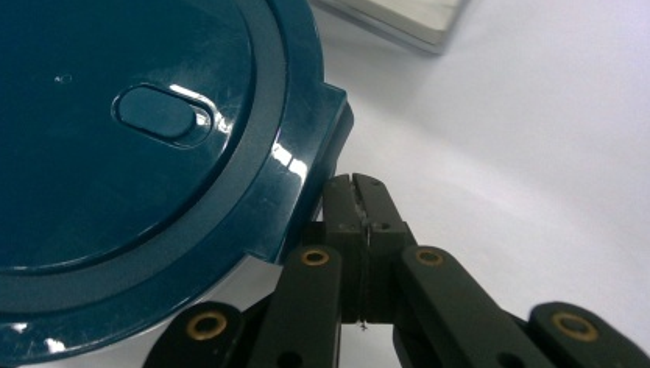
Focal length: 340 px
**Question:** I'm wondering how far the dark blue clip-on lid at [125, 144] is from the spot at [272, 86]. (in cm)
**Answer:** 4.2 centimeters

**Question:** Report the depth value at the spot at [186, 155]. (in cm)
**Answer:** 8.9 centimeters

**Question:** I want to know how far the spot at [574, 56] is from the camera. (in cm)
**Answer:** 17.2 centimeters

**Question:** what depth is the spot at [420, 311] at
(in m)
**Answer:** 0.063 meters

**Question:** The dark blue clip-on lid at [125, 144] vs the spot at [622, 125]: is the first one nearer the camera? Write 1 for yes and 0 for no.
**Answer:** 1

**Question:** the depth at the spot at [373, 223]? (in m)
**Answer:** 0.082 meters

